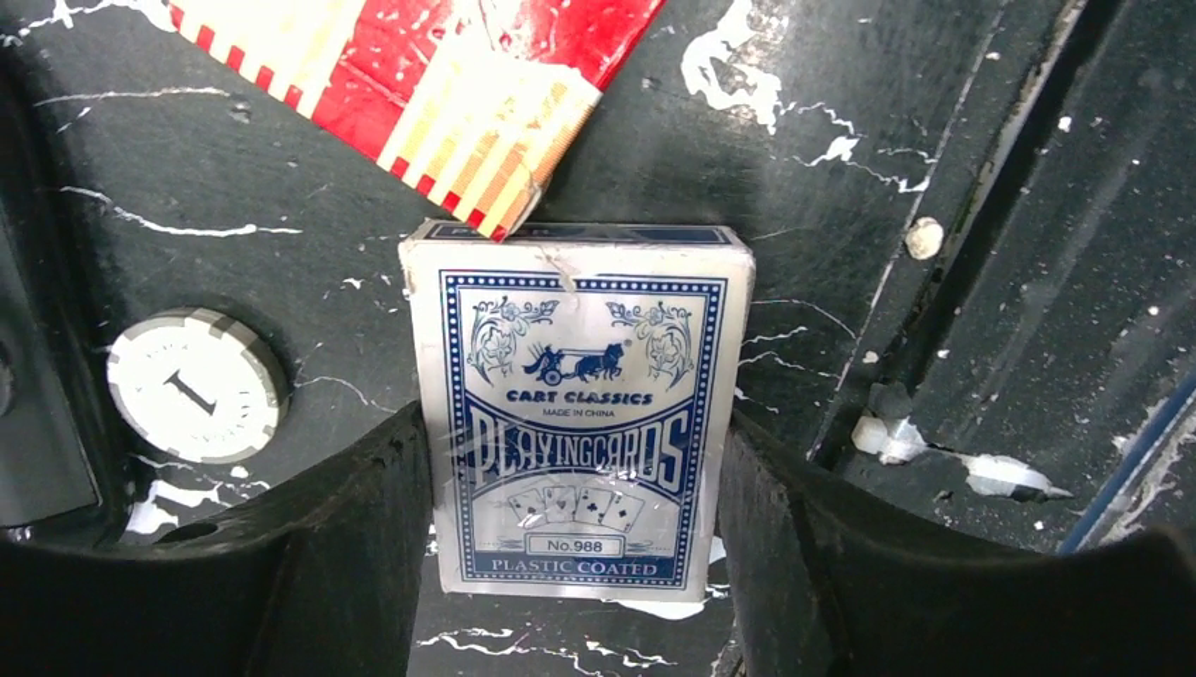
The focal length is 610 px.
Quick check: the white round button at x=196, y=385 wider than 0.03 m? yes
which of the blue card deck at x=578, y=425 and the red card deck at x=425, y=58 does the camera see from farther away blue card deck
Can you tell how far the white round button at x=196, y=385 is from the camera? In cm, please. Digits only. 14.2
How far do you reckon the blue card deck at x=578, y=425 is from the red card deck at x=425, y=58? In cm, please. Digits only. 7.4
